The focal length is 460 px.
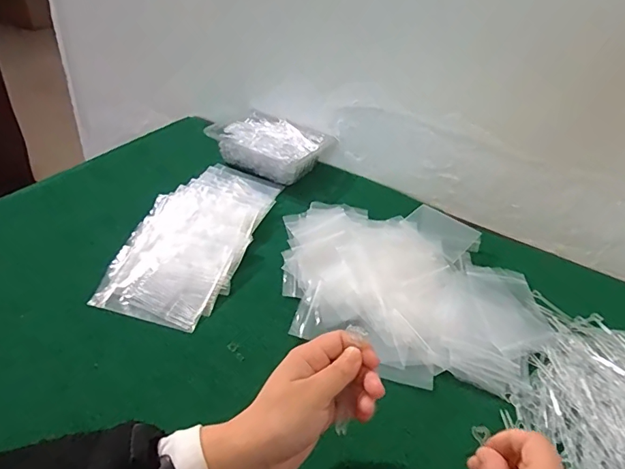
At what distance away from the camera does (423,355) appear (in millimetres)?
473

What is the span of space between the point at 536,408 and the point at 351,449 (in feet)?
0.60

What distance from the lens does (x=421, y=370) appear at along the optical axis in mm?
460

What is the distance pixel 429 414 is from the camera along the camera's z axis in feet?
1.40

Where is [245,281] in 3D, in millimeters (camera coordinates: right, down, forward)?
(-77, 55, 535)

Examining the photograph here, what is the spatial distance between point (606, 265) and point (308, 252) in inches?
15.35

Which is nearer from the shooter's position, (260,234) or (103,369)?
(103,369)

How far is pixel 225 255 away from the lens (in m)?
0.54

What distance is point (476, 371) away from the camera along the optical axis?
0.46m

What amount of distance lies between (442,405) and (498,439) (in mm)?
106

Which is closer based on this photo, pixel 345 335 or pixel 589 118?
pixel 345 335

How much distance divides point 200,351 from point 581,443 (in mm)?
356

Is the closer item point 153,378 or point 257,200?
point 153,378

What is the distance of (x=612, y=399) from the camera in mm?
434

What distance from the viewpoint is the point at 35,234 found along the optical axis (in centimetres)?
56.3

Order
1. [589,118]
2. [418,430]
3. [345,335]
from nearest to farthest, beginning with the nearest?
[345,335], [418,430], [589,118]

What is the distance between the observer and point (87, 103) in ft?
3.28

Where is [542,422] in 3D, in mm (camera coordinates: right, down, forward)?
(209, 172, 427)

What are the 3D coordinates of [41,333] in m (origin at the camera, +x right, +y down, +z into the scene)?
(-0.271, 0.098, 0.457)

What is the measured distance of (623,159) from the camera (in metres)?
0.57

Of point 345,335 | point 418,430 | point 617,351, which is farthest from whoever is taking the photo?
point 617,351

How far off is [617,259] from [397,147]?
0.32 meters

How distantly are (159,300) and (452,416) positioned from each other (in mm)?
313
